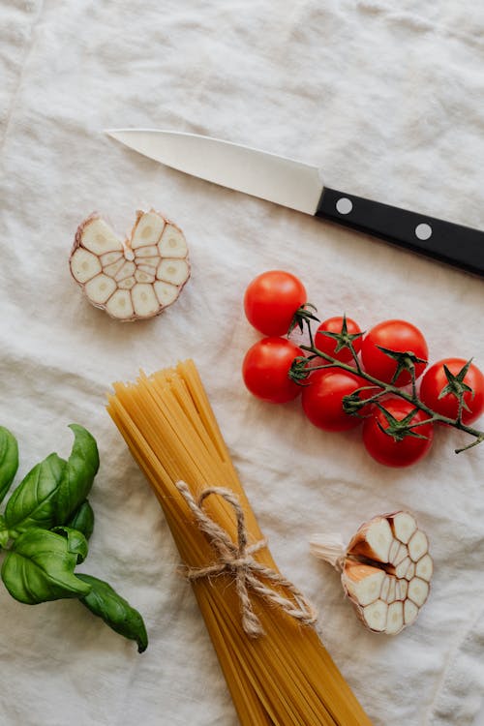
1. Let me know the depth of the knot of twine.
0.507 metres.
2. From the camera, how far is point (199, 321)?
0.551 metres.
3. how far away is the second halved garlic bulb at (382, 569) from the knot of twine at (242, 564)
0.064 metres.
4. Give me the depth of the silver blade edge.
0.547 metres.
5. i need the depth for the red tomato at (388, 442)
0.517 metres.
